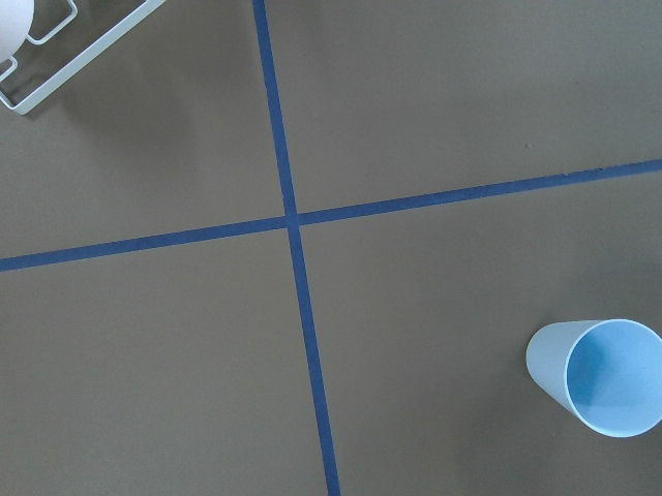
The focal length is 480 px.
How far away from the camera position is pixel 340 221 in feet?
1.308

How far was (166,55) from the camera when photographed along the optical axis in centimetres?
39.9

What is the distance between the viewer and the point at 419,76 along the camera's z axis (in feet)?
1.332

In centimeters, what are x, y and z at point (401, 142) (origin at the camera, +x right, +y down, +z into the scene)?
(5.9, -9.1, 40.3)

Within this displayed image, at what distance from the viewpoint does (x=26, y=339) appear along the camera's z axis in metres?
0.386

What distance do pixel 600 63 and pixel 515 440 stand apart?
0.328 meters

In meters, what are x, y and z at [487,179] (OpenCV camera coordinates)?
(0.131, -0.060, 0.404)

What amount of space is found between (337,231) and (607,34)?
290mm

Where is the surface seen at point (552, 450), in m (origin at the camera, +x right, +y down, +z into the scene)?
(0.183, 0.165, 0.398)

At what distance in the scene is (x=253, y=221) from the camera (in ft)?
1.299

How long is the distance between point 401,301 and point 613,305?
17.9 cm

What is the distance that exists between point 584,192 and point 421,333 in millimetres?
183

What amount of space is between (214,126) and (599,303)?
1.161 feet

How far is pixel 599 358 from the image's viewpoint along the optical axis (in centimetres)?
38.9

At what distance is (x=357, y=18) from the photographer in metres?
0.406

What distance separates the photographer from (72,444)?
384mm

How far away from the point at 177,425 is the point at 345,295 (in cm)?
17.2

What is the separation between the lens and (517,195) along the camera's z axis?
40.5 centimetres
